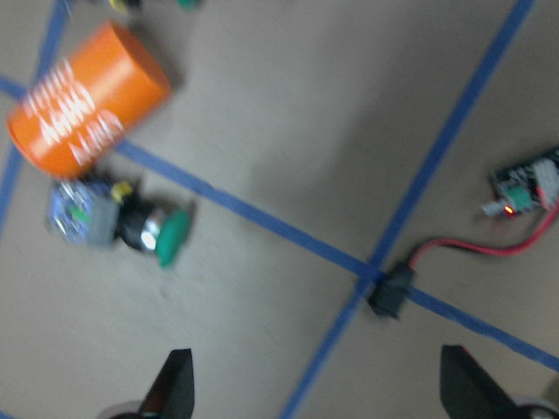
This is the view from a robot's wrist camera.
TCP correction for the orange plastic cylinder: 4.6 in left and 4.6 in up.
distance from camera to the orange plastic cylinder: 9.1 in.
